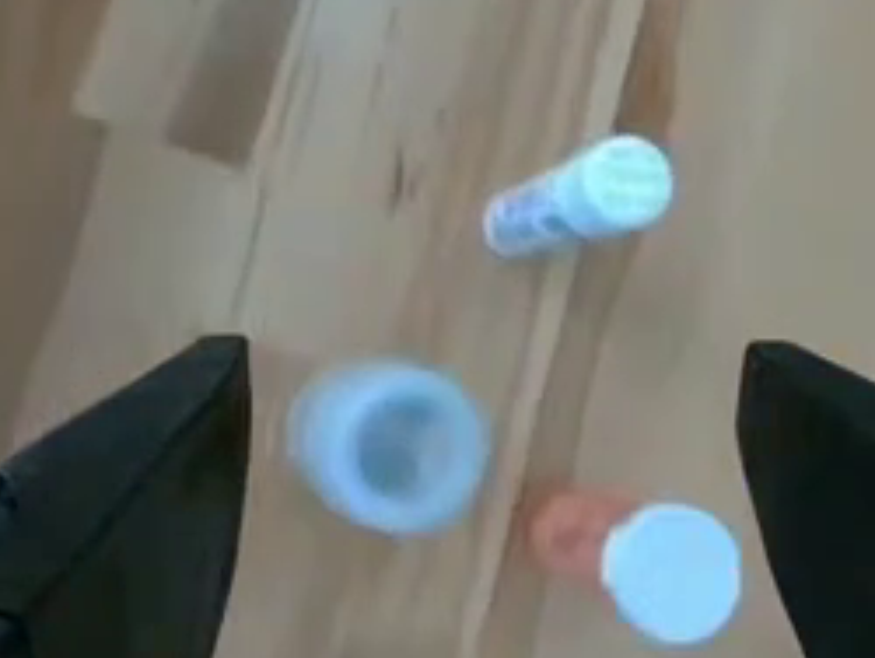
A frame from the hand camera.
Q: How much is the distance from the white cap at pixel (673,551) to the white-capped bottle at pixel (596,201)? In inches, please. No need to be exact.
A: Approximately 3 in.
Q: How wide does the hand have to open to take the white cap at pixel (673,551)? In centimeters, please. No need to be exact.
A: About 3 cm, judging by the image.
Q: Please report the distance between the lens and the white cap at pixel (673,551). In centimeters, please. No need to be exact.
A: 22 cm, roughly.
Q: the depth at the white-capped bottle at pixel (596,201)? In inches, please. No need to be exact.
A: Close to 9 in.
